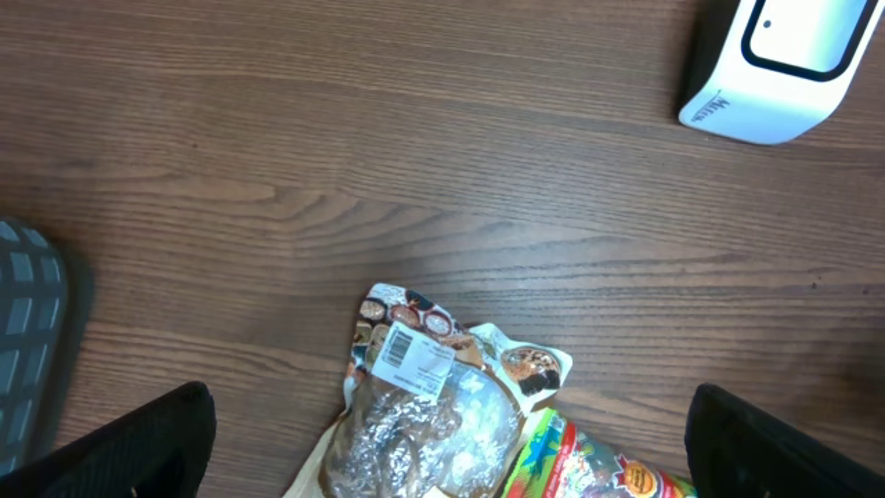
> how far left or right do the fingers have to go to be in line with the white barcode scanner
22 centimeters to the right.
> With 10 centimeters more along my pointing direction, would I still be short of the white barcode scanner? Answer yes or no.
Yes.
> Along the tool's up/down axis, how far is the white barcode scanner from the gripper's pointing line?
5 centimeters up.
